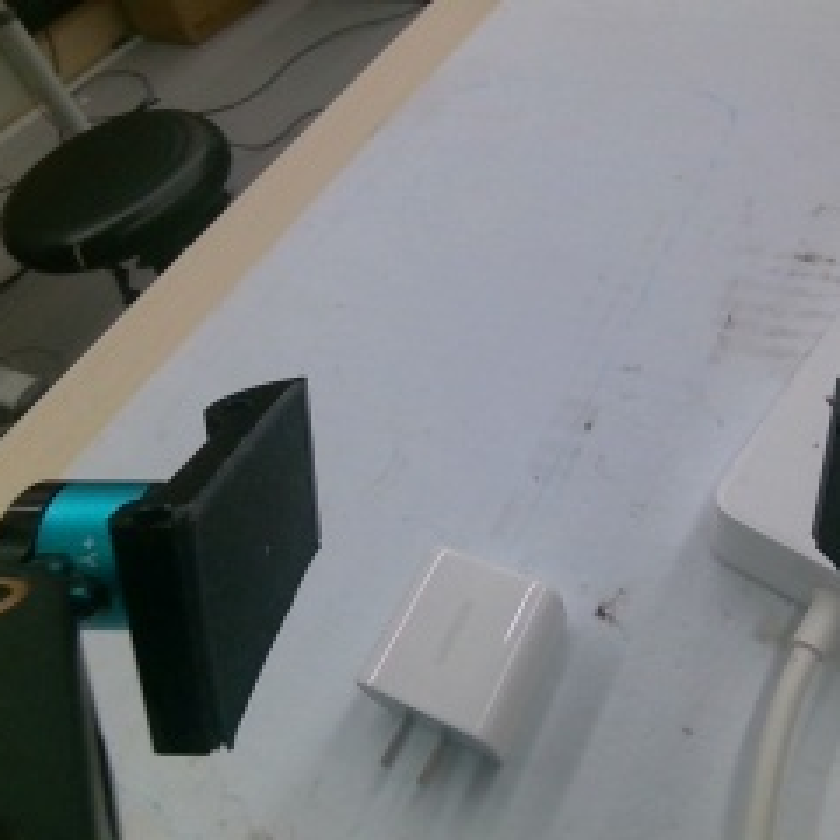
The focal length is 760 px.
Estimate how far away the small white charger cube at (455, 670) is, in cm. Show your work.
True span: about 4.7 cm
Edges: (383, 640), (531, 703)
Span in pixels = sqrt((531 - 383)^2 + (703 - 640)^2) = 161 px
Depth = focal length * true span / span in pixels = 760 * 4.7 / 161 = 22.2 cm
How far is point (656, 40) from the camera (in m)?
0.458
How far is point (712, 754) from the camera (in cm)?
21.6
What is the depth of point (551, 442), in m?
0.293
